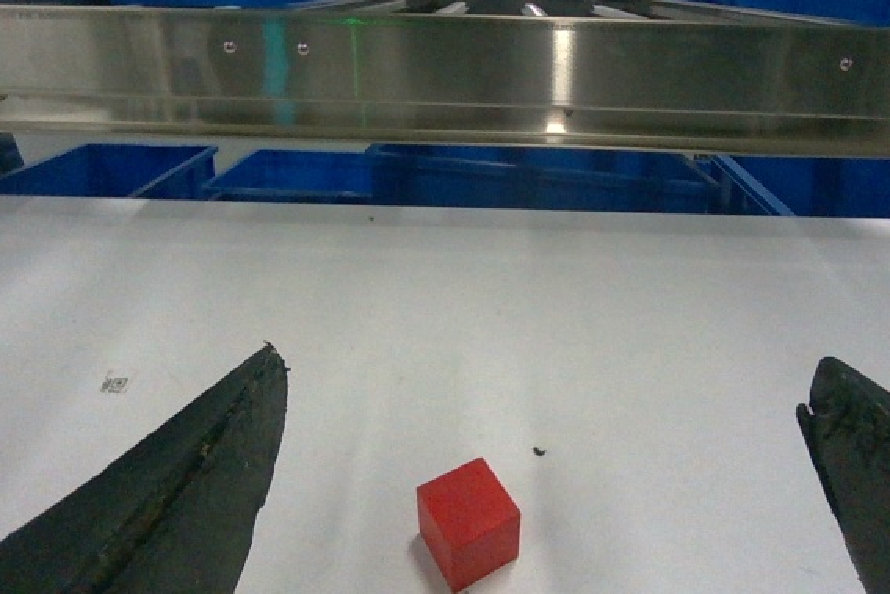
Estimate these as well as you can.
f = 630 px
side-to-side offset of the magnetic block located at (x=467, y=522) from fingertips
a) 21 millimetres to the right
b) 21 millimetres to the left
b) 21 millimetres to the left
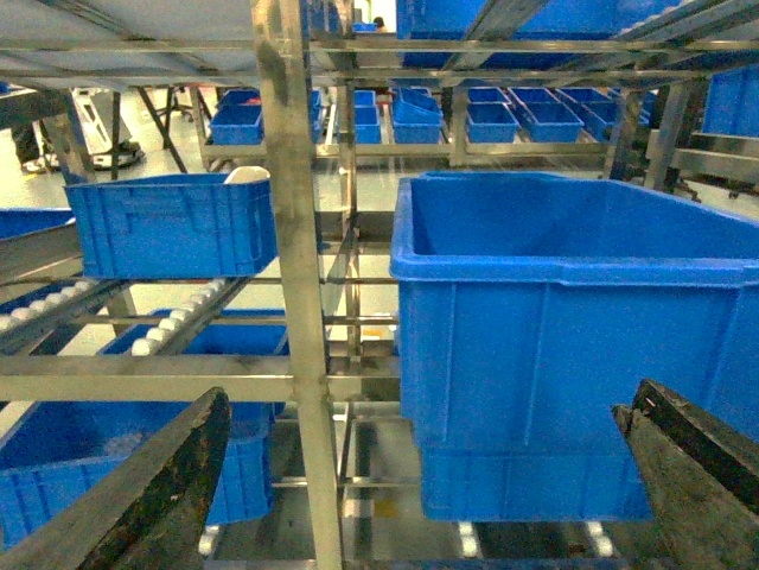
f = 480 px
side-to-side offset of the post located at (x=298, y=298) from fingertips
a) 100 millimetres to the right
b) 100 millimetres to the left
b) 100 millimetres to the left
